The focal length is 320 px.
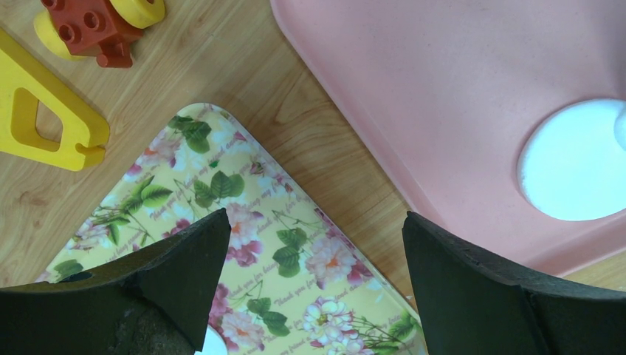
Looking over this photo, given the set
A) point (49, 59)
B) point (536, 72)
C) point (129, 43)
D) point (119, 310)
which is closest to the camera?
point (119, 310)

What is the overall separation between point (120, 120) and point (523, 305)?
224 millimetres

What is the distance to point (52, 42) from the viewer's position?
0.536ft

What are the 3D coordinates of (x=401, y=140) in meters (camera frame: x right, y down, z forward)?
(0.045, -0.022, 0.174)

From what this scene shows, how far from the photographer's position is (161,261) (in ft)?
0.283

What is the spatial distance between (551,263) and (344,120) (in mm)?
141

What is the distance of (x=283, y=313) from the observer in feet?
0.723

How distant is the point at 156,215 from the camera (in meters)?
0.215

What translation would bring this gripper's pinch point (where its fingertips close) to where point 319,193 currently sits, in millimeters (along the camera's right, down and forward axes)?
(2, -10, 43)

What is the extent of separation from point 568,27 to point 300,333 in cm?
23.2

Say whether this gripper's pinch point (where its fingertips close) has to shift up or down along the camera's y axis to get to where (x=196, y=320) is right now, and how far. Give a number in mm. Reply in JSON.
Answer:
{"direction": "down", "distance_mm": 31}

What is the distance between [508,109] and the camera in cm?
15.9

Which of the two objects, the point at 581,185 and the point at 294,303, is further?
the point at 294,303

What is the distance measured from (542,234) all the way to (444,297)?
0.112m

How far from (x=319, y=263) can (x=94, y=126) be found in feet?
0.532

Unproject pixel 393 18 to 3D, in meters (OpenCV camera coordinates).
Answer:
(0.037, -0.079, 0.155)

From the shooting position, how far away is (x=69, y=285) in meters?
0.064

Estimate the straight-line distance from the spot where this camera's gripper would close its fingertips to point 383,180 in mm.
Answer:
54

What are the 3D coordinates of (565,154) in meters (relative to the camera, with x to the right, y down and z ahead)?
(0.123, -0.013, 0.157)

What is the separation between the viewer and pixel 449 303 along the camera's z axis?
0.322ft

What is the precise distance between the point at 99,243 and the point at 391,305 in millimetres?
212

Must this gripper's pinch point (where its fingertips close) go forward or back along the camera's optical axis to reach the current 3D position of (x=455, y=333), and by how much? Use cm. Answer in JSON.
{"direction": "back", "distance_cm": 5.5}

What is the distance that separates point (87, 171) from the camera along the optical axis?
8.54 inches

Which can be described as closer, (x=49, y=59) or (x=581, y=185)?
(x=581, y=185)

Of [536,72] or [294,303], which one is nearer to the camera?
[536,72]

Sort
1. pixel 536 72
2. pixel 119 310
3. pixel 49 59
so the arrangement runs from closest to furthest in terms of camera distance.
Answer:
pixel 119 310
pixel 536 72
pixel 49 59

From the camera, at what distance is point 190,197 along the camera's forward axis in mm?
206
